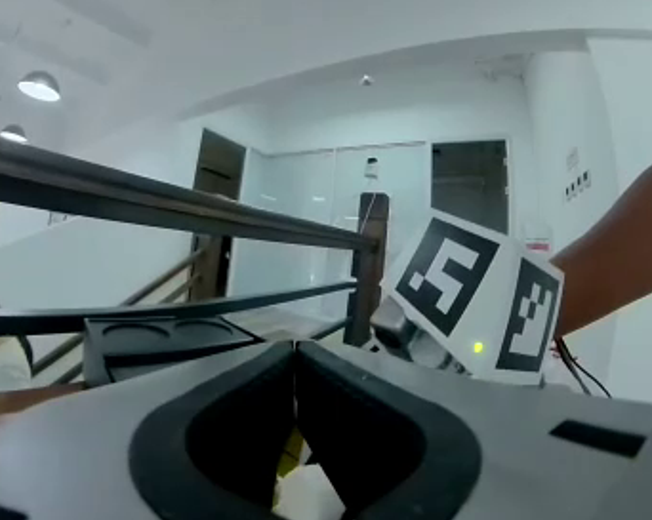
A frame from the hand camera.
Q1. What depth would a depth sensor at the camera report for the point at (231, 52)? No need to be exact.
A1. 2.5 meters.

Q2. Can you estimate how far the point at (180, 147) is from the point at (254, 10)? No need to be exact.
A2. I'd say 2.0 meters.

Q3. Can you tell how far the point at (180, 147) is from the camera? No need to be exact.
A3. I'd say 3.3 meters.

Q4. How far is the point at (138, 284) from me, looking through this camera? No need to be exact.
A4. Depth: 2.1 meters.

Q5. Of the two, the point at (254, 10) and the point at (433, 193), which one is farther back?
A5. My answer is the point at (433, 193).

